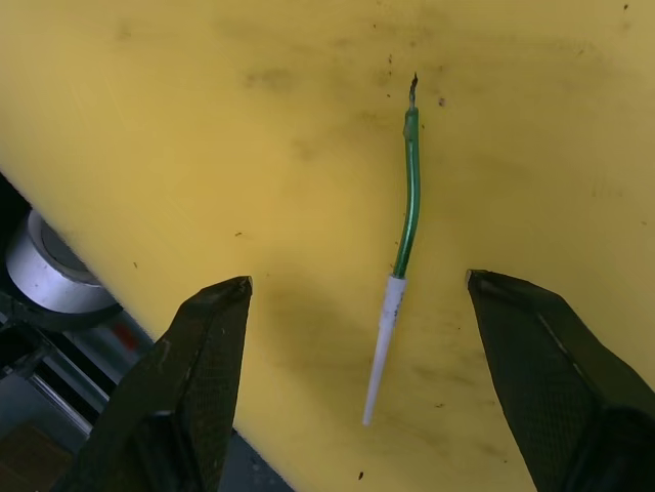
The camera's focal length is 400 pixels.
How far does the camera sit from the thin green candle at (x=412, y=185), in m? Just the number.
0.098
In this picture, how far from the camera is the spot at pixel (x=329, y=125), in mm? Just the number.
101
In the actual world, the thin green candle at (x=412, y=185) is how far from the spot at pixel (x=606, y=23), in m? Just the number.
0.056
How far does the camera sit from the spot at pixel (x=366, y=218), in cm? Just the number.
10.3
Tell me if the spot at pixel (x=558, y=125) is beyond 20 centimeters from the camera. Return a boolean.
false
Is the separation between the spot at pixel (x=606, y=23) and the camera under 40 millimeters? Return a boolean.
false
